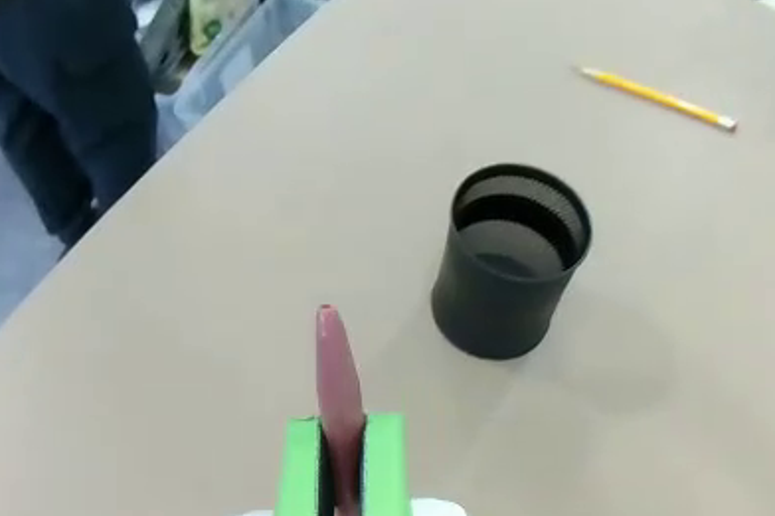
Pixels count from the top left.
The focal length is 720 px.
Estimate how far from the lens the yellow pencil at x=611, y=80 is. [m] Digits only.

0.599

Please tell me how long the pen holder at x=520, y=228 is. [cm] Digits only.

12.3

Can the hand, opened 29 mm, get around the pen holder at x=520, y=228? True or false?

False

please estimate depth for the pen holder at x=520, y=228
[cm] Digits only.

45.3

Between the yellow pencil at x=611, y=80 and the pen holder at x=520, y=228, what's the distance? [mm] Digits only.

242

